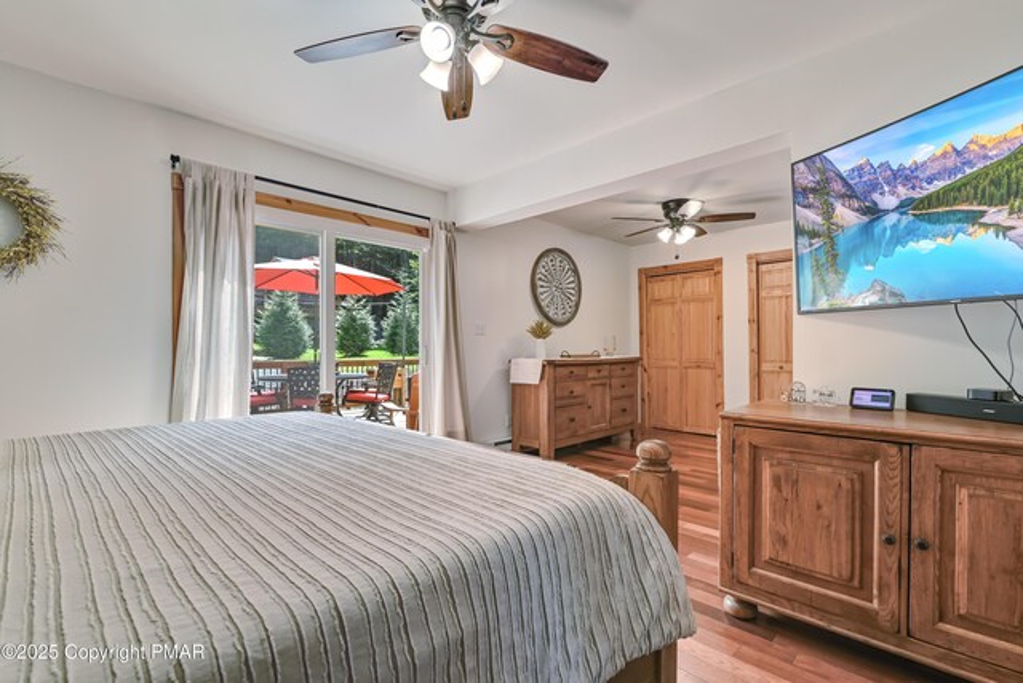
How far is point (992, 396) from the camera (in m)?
1.529
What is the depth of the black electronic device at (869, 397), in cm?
179.2
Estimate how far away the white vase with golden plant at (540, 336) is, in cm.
437.1
